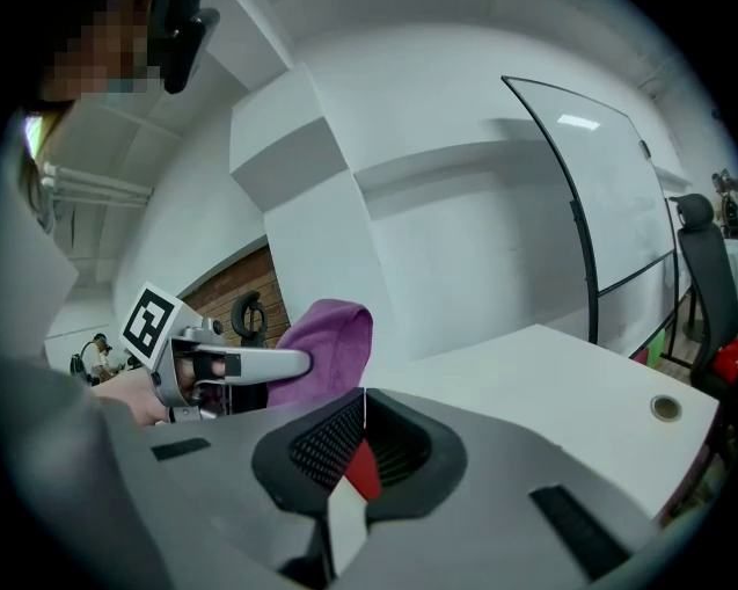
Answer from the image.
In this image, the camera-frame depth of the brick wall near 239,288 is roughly 34.8in.
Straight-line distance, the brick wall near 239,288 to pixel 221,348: 39.1in.
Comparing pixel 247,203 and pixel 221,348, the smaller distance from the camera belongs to pixel 221,348.
